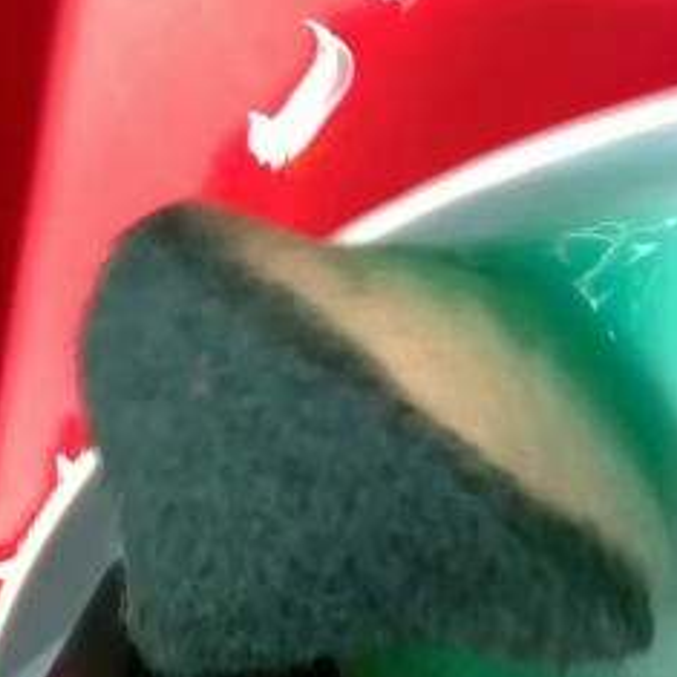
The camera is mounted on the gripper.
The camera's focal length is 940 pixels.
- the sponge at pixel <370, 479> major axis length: 4 cm
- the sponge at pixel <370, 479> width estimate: 3 cm
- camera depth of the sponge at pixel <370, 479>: 7 cm
